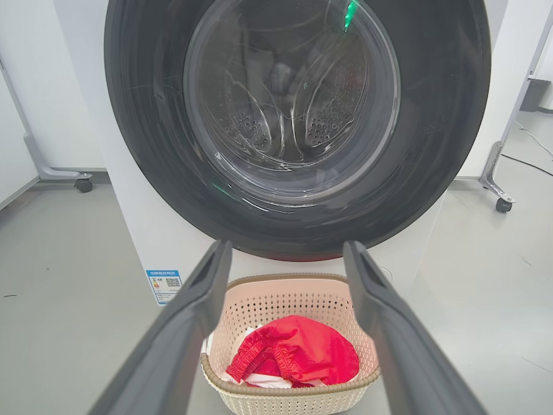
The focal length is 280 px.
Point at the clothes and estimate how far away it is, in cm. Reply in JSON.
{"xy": [299, 355], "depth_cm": 43.4}
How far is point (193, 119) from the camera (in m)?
0.417
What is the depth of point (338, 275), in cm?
56.3
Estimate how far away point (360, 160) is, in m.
0.444
